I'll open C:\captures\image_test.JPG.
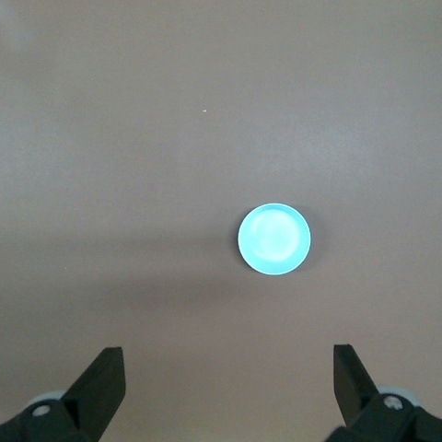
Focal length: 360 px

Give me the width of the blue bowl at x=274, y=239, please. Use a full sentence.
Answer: Side to side, the width of the blue bowl at x=274, y=239 is about 12.5 centimetres.
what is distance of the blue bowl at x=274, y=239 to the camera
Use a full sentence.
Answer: The blue bowl at x=274, y=239 has a depth from the camera of 62.8 centimetres.
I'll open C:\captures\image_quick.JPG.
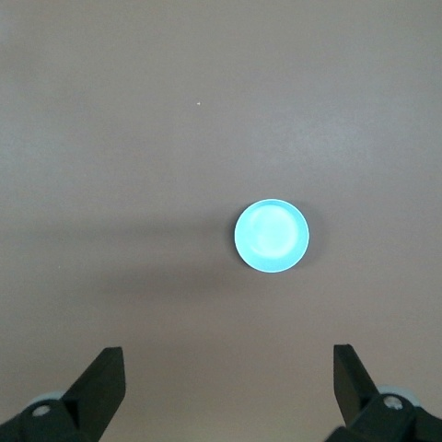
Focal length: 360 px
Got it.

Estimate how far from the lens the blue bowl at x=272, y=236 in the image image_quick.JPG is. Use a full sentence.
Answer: The blue bowl at x=272, y=236 in the image image_quick.JPG has a depth from the camera of 61.2 centimetres.
